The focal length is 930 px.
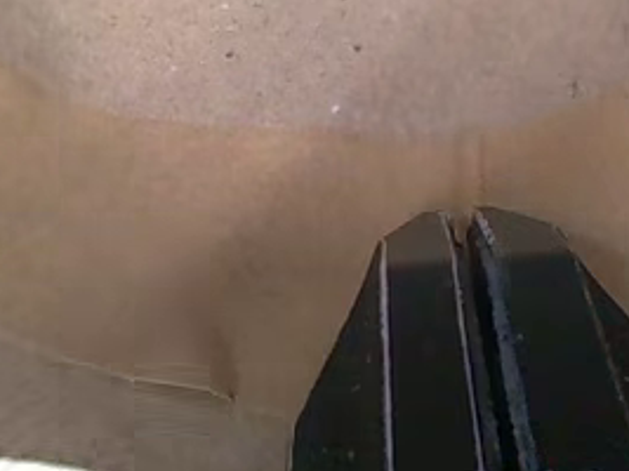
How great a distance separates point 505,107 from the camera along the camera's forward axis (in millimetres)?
111

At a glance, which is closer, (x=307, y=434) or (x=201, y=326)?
(x=307, y=434)

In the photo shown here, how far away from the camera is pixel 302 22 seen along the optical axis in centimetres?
11.8

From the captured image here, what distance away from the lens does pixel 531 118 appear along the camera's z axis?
109 millimetres

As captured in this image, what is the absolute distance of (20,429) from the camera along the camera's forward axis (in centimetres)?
9.5

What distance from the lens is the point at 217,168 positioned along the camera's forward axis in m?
0.110

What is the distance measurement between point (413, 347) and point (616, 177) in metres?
0.044

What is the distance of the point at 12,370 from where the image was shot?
97 mm

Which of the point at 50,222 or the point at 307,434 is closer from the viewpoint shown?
the point at 307,434

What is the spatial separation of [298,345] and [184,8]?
4.8cm

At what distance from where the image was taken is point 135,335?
0.324 feet

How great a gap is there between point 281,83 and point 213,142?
0.012m

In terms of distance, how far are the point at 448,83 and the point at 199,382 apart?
47 millimetres

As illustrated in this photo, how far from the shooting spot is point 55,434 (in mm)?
95

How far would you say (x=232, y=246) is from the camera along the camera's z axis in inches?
4.12

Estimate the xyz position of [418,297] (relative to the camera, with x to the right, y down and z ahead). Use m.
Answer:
(0.009, 0.005, 0.077)

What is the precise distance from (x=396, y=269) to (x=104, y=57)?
55 mm

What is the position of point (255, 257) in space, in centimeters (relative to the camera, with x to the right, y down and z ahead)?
(-0.6, 0.2, 10.3)

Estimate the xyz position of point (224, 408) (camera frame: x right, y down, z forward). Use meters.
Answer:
(-0.009, 0.017, 0.095)

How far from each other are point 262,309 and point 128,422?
0.018m

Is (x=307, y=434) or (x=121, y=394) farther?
(x=121, y=394)
